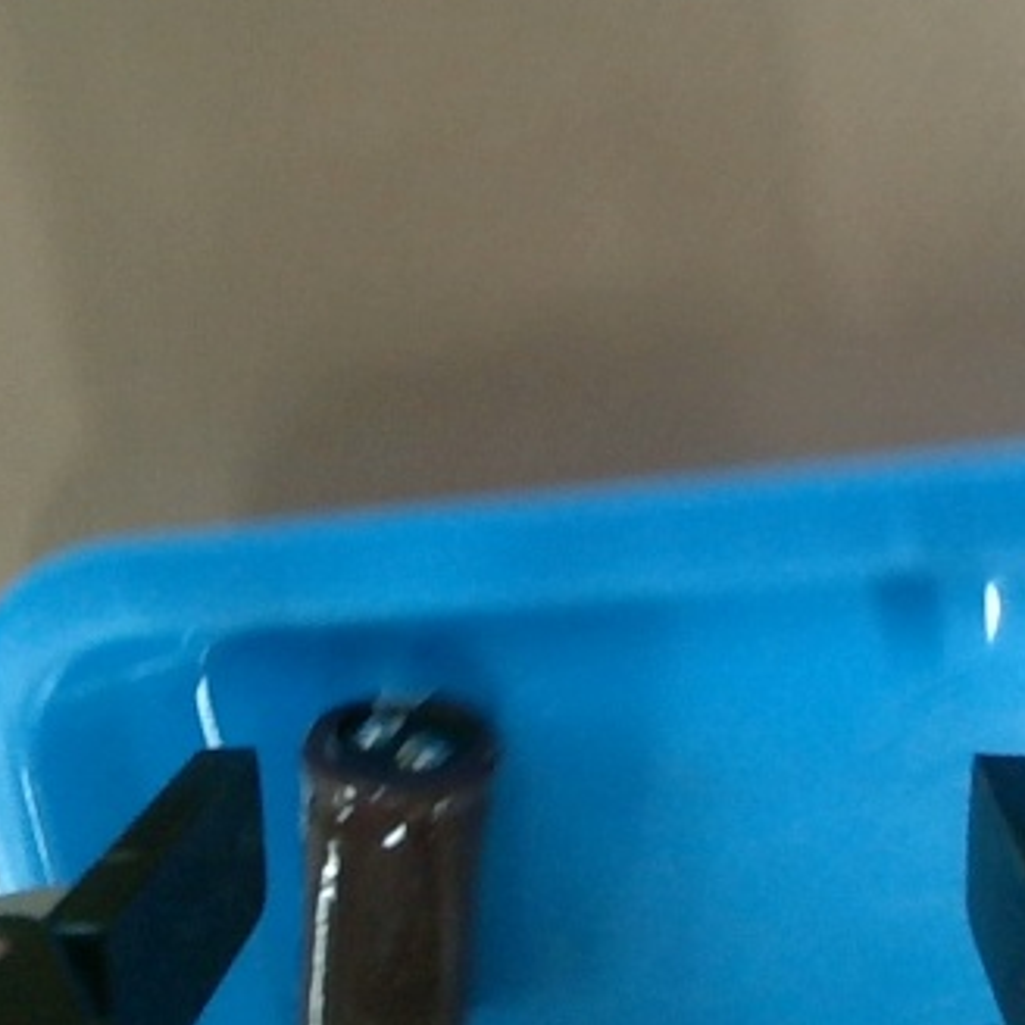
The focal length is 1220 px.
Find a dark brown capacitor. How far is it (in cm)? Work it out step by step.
Position in the image: (395, 885)
Edge pixels: (308, 897), (476, 904)
Span in pixels = sqrt((476 - 308)^2 + (904 - 897)^2) = 168 px
True span ≈ 2.6 cm
Distance from the camera = focal length * true span / span in pixels = 1220 * 2.6 / 168 = 18.9 cm
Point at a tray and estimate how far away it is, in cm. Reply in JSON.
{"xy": [779, 635], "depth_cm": 18.6}
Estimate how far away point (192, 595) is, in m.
0.167
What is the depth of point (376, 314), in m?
0.190
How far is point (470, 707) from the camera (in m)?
0.196
